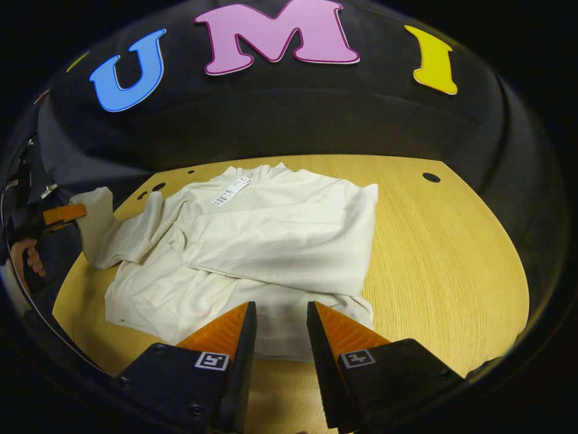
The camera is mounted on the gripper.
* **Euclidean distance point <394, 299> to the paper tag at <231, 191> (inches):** 16.7
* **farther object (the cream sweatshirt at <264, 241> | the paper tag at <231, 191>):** paper tag
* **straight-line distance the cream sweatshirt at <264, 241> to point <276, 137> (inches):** 15.2
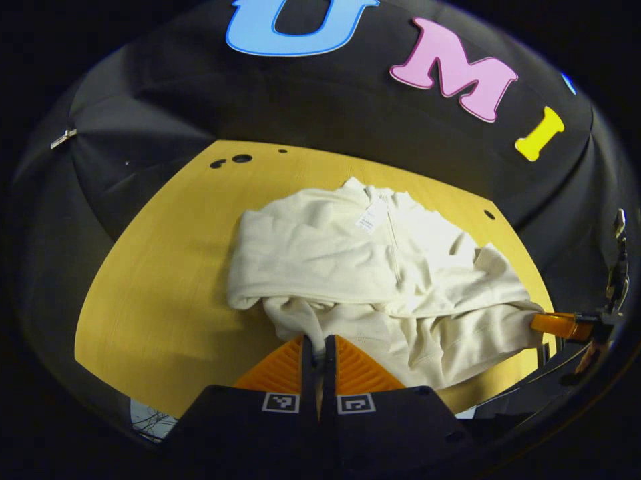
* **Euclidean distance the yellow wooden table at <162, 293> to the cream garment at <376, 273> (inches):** 13.0
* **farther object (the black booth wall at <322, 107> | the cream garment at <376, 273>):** black booth wall
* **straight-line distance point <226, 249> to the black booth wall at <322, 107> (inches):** 17.6
